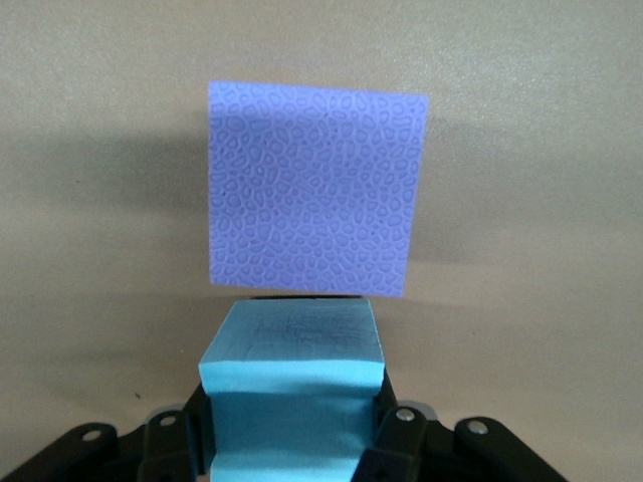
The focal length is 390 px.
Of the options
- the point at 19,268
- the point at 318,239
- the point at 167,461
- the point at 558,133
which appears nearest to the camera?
the point at 167,461

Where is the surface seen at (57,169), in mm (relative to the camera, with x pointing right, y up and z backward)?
(-119, 33, -173)

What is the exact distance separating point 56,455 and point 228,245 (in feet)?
0.23

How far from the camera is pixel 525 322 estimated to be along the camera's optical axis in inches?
7.43

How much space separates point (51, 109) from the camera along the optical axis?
16.6 centimetres

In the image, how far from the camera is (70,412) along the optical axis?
0.21 meters

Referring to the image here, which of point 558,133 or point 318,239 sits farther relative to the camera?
point 558,133

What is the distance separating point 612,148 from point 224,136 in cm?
16.2

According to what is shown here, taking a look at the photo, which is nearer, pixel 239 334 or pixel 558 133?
pixel 239 334

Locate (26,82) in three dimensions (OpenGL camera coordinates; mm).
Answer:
(-126, 68, -163)

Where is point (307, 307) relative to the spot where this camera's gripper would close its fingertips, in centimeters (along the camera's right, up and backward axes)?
(0.4, 3.1, -0.6)

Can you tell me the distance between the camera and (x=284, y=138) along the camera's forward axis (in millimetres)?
108

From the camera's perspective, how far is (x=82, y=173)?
17.3 centimetres

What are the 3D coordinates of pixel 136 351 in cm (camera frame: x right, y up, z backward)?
(-9.6, -5.6, -19.8)

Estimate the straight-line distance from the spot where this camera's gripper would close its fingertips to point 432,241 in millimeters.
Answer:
87

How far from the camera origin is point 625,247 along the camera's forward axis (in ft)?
0.58

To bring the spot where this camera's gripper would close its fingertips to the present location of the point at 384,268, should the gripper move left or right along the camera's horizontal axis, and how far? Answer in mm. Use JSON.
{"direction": "right", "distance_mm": 29}

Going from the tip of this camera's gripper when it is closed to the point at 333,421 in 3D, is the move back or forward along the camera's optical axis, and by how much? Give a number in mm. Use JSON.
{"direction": "back", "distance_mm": 36}

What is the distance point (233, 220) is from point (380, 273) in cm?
4.7

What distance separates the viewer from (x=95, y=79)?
0.16m

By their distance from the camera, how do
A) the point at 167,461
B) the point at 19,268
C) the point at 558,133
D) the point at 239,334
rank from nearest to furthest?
1. the point at 167,461
2. the point at 239,334
3. the point at 558,133
4. the point at 19,268

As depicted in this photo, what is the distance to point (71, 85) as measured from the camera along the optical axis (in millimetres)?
163

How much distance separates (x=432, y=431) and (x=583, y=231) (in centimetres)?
12.3

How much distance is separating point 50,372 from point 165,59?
0.554 ft

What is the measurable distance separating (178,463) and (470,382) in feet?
0.51

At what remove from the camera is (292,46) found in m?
0.16

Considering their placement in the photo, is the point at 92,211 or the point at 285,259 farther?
the point at 92,211
